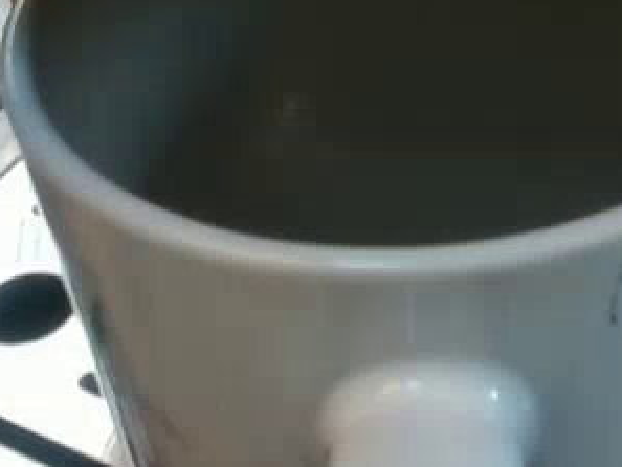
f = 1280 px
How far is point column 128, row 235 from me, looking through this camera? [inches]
Around 4.4in
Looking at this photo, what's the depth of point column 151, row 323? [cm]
Around 11.8cm
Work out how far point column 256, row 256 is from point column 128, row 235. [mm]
Around 13mm
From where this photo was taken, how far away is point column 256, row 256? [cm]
Around 10.6cm
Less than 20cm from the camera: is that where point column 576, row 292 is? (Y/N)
Y
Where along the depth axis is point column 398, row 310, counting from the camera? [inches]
Around 4.2in
